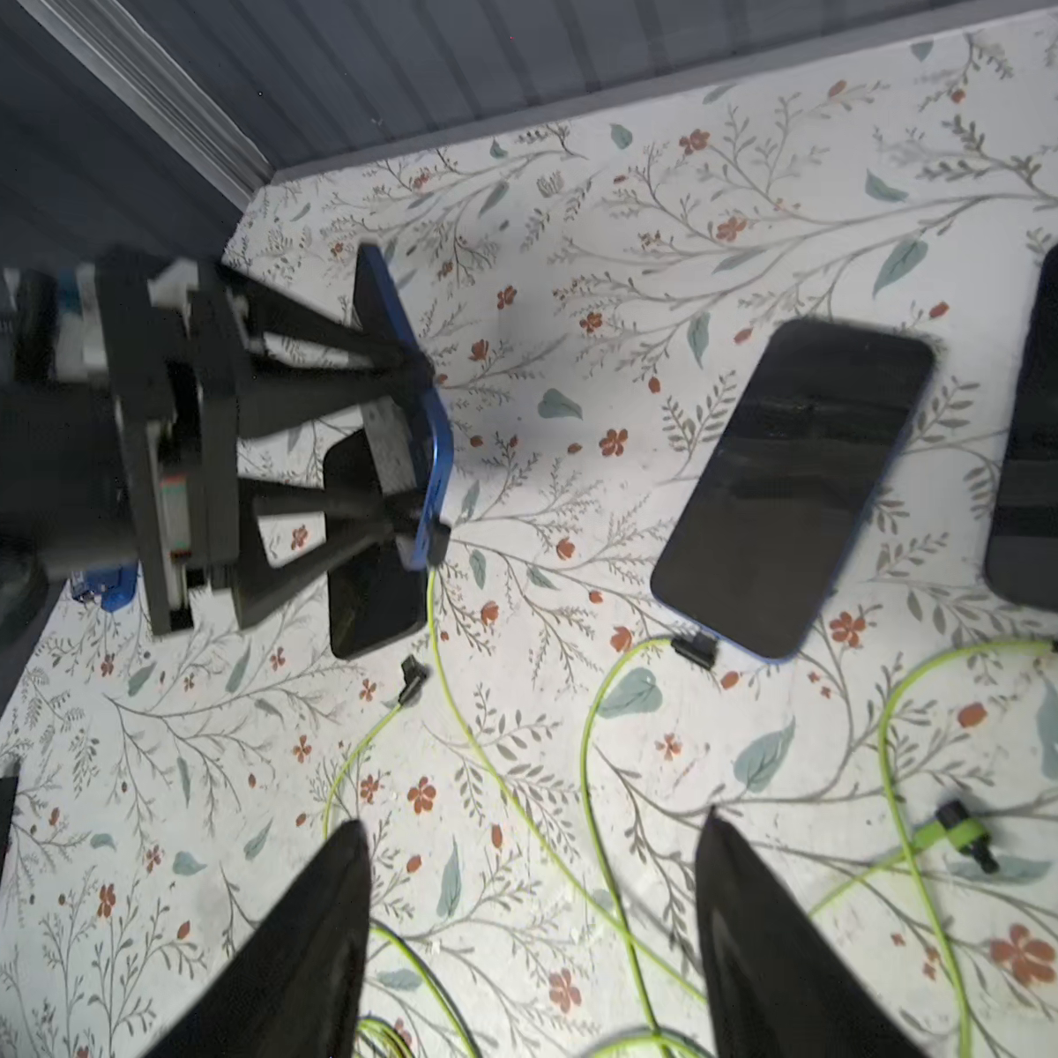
Query: Is the black phone @ (763, 534) more than 16 cm wide, edge to edge?
Result: no
Query: Give me the longest visible dimension of the black phone @ (763, 534). I need it in centimeters.
Result: 14.8 cm
